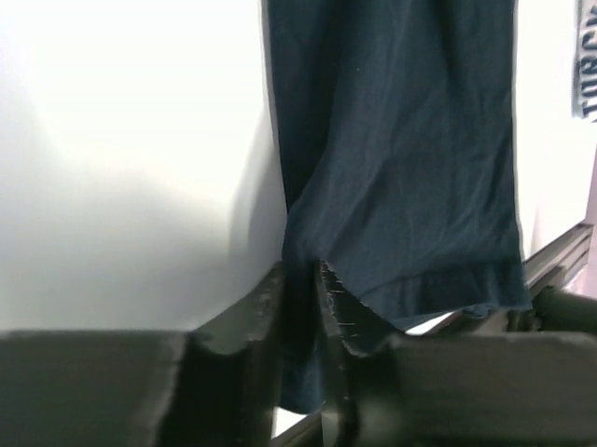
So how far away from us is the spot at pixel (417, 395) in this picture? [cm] 3.1 cm
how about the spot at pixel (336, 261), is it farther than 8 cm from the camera yep
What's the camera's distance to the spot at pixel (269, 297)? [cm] 10.4 cm
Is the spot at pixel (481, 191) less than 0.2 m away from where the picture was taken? nope
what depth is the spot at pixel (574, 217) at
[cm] 55.1 cm
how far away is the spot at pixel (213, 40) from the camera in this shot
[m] 0.119 m
